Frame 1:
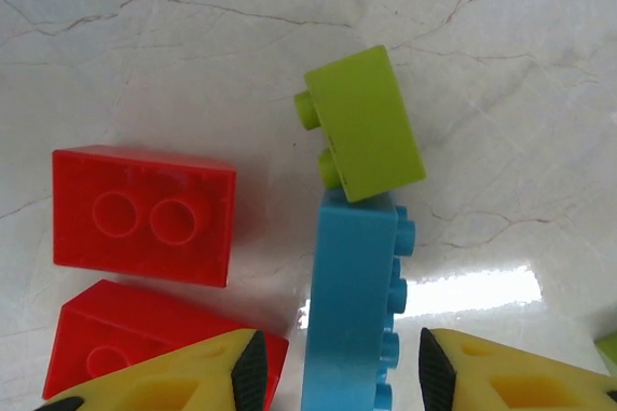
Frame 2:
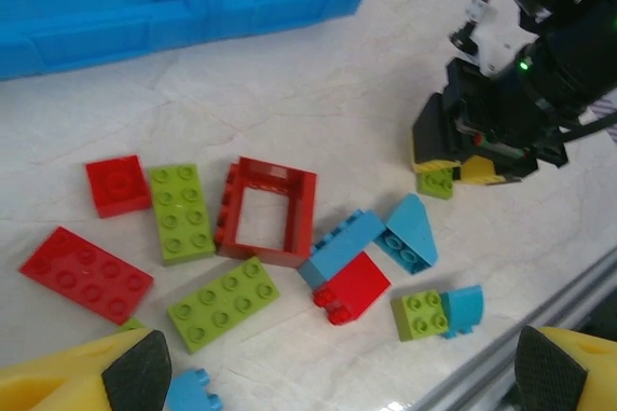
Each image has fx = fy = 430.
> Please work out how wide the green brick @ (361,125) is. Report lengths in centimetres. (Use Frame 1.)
1.9 centimetres
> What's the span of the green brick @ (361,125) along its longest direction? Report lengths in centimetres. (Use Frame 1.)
3.1 centimetres
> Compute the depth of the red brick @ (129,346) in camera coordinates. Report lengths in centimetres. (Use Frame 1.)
11.9 centimetres
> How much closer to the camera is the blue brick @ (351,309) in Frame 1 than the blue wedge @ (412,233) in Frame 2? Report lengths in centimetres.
21.5 centimetres
